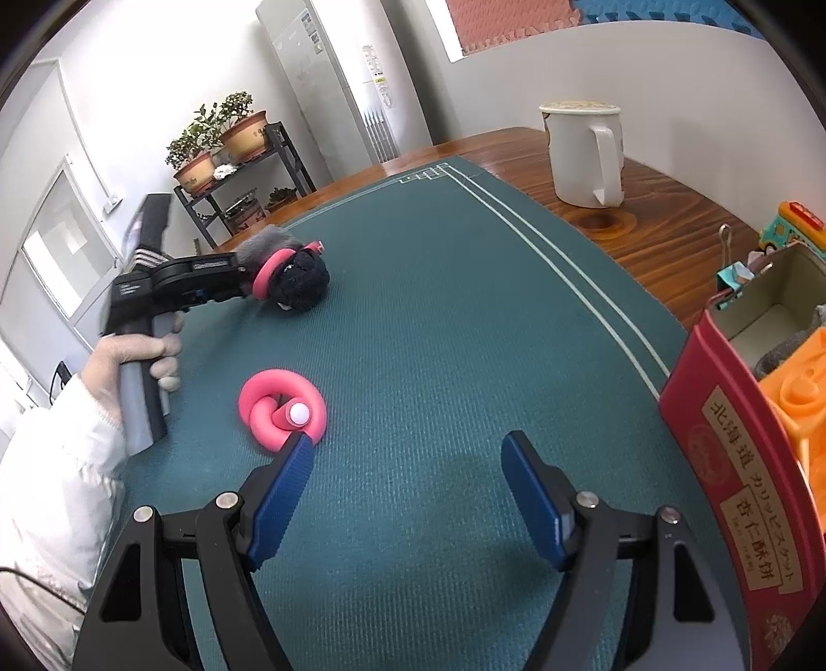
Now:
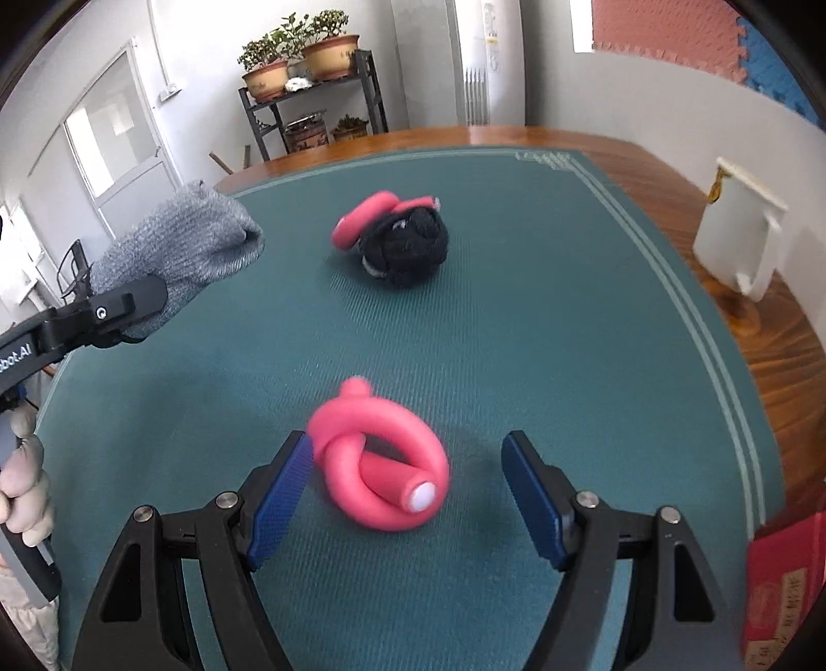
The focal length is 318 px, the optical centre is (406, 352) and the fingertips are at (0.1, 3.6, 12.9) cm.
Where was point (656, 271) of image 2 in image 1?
[512, 227]
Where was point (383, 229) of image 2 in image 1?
[279, 274]
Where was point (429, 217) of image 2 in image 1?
[306, 255]
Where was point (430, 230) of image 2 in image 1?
[308, 265]
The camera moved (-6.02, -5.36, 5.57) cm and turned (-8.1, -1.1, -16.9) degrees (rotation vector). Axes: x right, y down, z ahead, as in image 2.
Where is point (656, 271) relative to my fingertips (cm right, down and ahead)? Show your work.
Match in image 1: (512, 227)
Lens distortion: too large to triangulate
Depth by eye ≈ 17.9 cm
Right of the camera ≈ 18.9 cm
Down from the camera ≈ -6.1 cm
Offset = (right, down, depth) - fingertips = (18.9, -6.1, 17.9) - (0.1, 3.6, 12.9) = (18.8, -9.7, 5.0) cm
Between the fingers? no
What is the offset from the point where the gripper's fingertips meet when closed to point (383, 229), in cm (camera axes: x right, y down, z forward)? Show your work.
Match in image 1: (279, 274)
Lens distortion: too large to triangulate
Depth by eye ≈ 17.7 cm
Right of the camera ≈ -1.3 cm
Down from the camera ≈ -7.2 cm
Offset = (right, down, depth) - fingertips = (-1.3, -7.2, 17.7) - (0.1, 3.6, 12.9) = (-1.4, -10.8, 4.8) cm
Between the fingers? no
